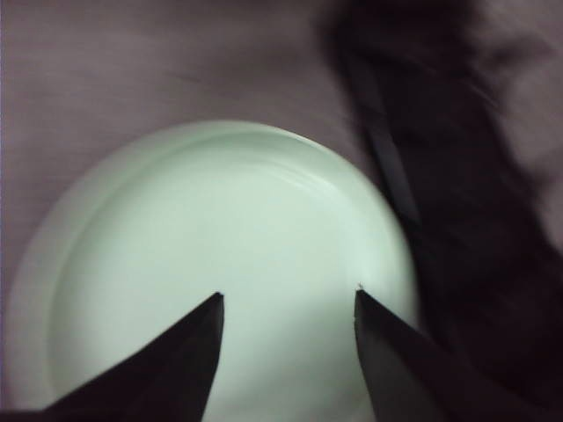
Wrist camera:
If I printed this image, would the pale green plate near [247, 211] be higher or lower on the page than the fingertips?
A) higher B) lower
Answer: A
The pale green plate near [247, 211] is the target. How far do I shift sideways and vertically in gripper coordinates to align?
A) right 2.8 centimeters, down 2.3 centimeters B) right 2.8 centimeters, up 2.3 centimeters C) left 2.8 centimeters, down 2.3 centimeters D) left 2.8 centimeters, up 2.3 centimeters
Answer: C
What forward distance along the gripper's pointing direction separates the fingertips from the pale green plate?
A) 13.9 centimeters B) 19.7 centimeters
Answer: A
